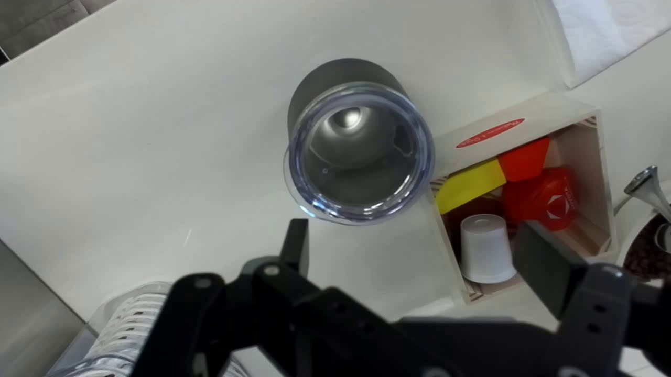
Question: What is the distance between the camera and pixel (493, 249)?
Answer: Somewhere near 0.317 m.

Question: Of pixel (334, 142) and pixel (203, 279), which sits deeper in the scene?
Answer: Farther: pixel (334, 142)

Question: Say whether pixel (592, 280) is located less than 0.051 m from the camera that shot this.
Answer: no

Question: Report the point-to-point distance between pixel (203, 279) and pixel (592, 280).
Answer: My estimate is 0.110 m.

